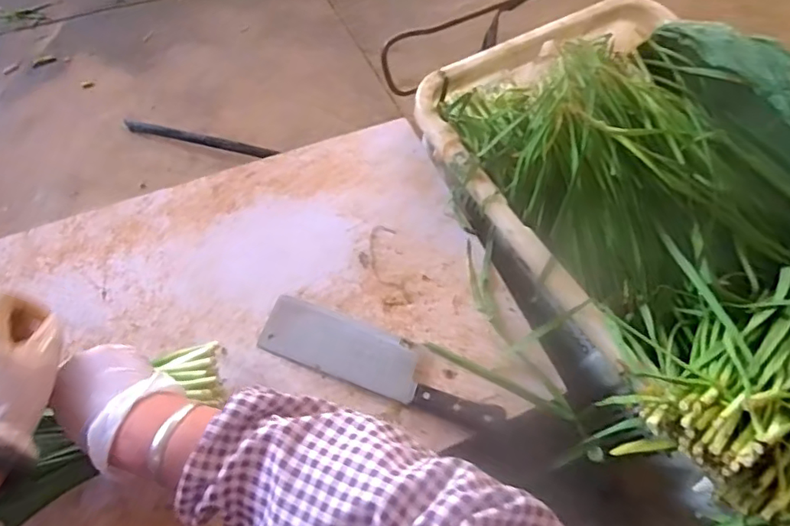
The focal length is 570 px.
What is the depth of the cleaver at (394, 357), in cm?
61.8
